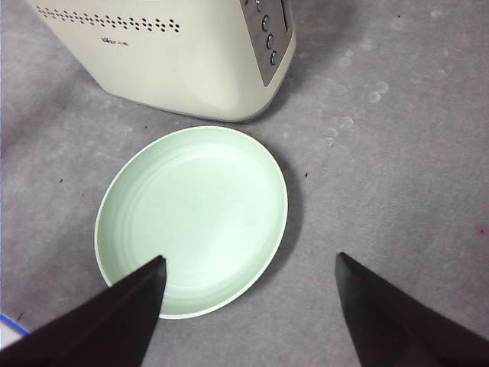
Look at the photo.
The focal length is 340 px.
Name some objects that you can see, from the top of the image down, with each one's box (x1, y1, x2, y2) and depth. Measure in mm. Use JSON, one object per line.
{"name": "cream toaster", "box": [28, 0, 296, 121], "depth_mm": 305}
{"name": "light green plate", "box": [95, 126, 287, 319], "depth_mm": 364}

